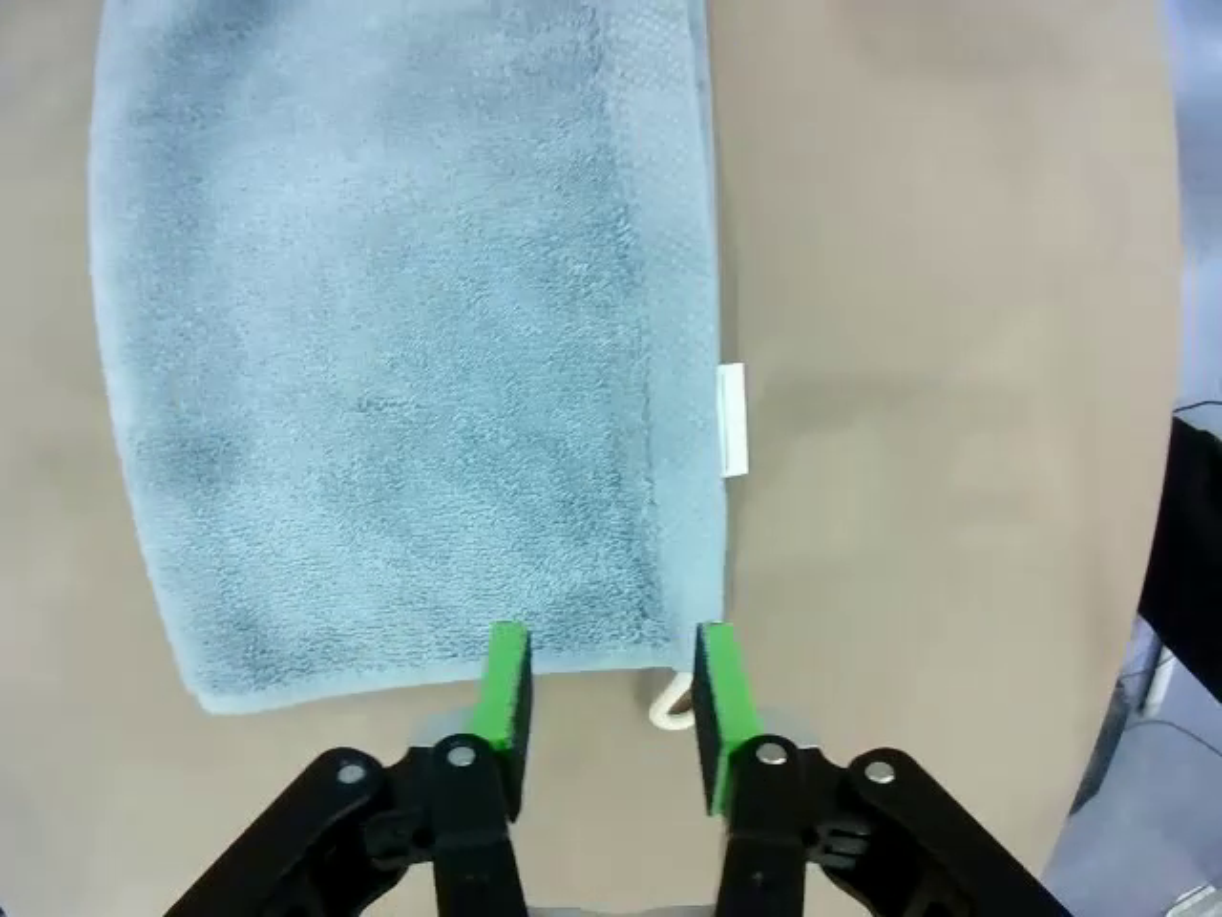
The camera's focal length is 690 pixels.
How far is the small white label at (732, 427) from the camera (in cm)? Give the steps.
Physical size ≈ 3.0 cm
Endpoints: (729, 365), (735, 474)
Size in pixels = √((735 - 729)² + (474 - 365)²) = 109 px
Depth = focal length × physical size / size in pixels = 690 × 3.0 / 109 = 19.0 cm
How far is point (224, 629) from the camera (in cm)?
19.0
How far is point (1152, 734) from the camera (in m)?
1.341
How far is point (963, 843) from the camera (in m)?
0.077
